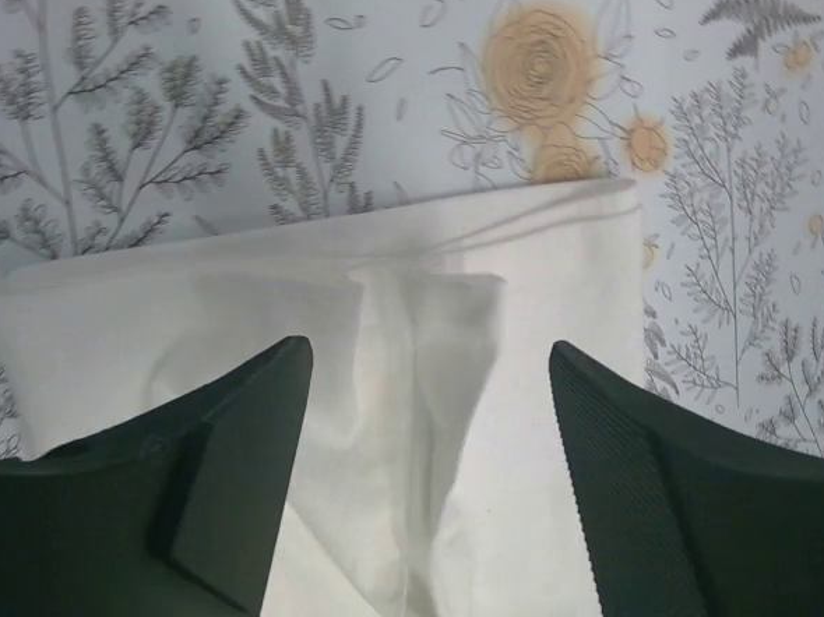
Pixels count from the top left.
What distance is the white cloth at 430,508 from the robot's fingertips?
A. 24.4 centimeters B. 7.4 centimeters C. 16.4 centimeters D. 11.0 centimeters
D.
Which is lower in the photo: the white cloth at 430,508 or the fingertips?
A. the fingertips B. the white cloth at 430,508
B.
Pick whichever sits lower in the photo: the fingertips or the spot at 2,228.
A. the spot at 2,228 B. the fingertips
B.
